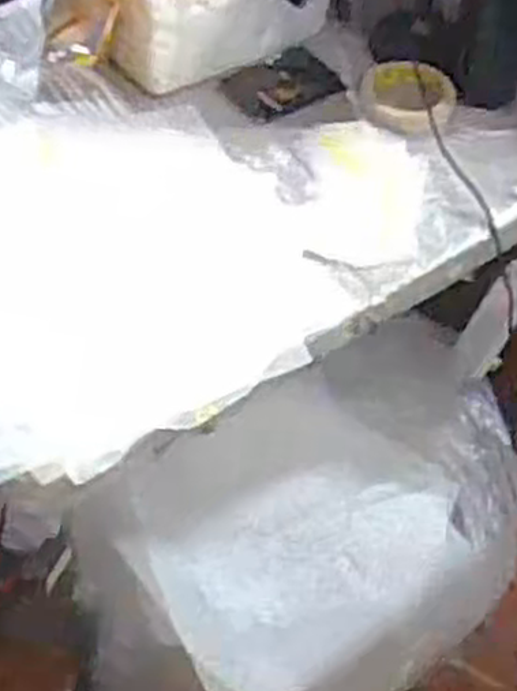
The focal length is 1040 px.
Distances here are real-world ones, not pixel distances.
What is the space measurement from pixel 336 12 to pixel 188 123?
0.226 meters

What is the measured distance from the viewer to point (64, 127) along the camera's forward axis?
1.093m

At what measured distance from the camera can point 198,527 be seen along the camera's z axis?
1.107 m

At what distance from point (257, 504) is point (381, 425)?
0.164 metres

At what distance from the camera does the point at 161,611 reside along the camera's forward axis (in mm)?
1012

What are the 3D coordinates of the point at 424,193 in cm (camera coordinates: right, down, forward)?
(16.6, -15.1, 103.5)

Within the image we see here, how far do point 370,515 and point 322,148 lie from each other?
0.400m

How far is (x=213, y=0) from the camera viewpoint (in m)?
1.095

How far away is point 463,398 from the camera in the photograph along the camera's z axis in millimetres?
1134

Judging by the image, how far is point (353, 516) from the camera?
1139mm

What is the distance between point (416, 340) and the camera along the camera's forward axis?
1.139 meters

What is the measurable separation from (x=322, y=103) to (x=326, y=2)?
0.394ft

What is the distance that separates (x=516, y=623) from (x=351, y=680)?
0.635 m

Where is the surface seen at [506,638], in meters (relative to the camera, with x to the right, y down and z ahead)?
(0.375, 0.443, 1.552)

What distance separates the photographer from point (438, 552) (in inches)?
44.69

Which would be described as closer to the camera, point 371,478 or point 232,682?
point 232,682

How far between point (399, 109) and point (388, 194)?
4.99 inches

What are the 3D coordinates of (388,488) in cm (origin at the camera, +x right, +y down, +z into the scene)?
(14.5, 15.9, 115.2)

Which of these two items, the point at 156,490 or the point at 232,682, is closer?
the point at 232,682

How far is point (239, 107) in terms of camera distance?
1110 mm
